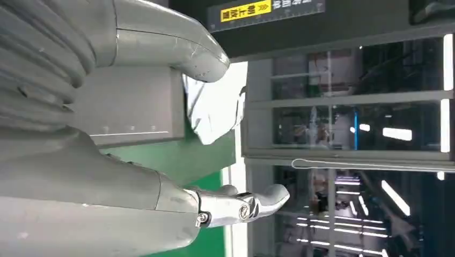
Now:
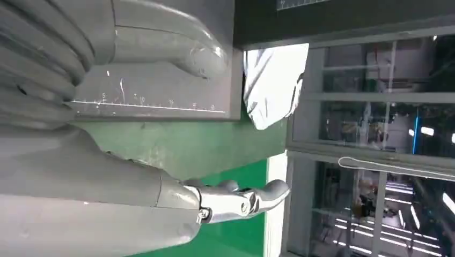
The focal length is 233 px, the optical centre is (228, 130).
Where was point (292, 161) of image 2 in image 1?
[250, 168]
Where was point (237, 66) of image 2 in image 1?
[177, 84]
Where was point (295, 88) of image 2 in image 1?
[238, 101]
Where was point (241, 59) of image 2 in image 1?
[180, 78]
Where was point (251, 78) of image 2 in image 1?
[193, 95]
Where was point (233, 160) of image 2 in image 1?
[182, 177]
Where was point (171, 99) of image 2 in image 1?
[106, 125]
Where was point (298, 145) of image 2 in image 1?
[255, 152]
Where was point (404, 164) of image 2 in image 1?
[349, 160]
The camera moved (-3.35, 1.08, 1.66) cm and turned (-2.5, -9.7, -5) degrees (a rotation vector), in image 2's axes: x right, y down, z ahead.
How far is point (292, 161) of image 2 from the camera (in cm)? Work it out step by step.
Match in image 1: (250, 168)
Lens distortion: small
Corrected for the turn = (250, 168) rotated by (2.5, 9.7, 5) degrees = (287, 162)
Disparity in x = 287 - 292 = -5 px, too small to triangulate
Depth ≈ 246.2 cm
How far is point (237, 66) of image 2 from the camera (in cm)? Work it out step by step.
Match in image 1: (177, 84)
Lens distortion: small
Corrected for the turn = (177, 84) rotated by (2.5, 9.7, 5) degrees = (221, 72)
Disparity in x = 221 - 237 = -16 px
Pixels from centre = 221 - 228 = -7 px
Depth = (focal length * move right - pixels from centre * move ahead) / disparity = (233 * (-3.35) - (-7) * 1.66) / (-16) = (-780.55 - (-11.62)) / (-16) = -768.93 / (-16) = 48.1 cm
